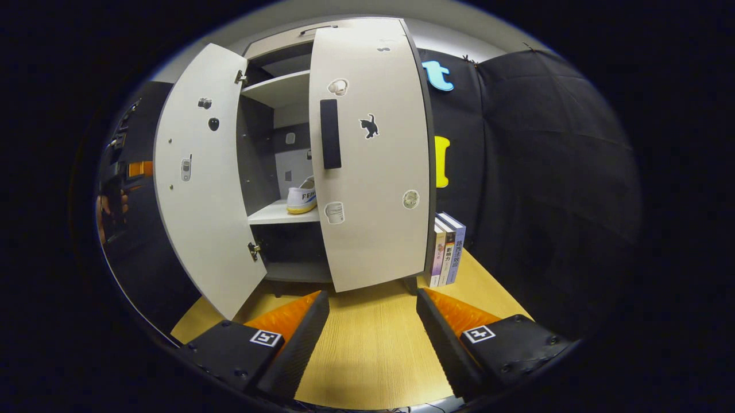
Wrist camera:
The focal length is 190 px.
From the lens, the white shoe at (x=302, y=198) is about 443 millimeters away.
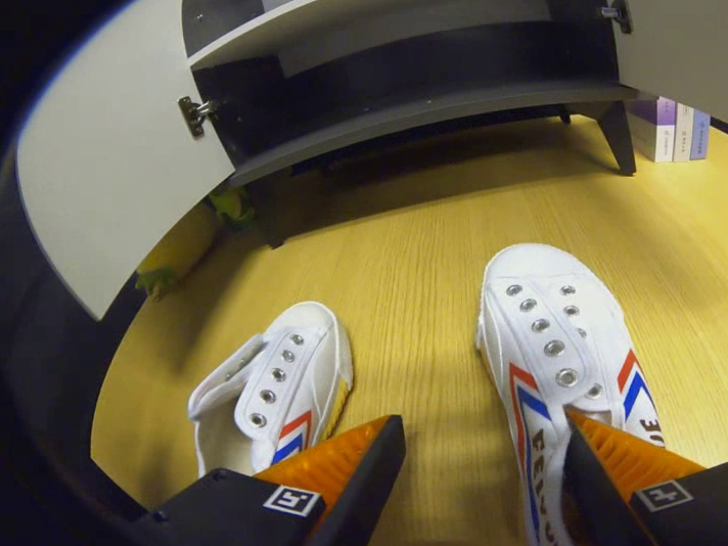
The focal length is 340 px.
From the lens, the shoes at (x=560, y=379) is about 116 millimeters away.
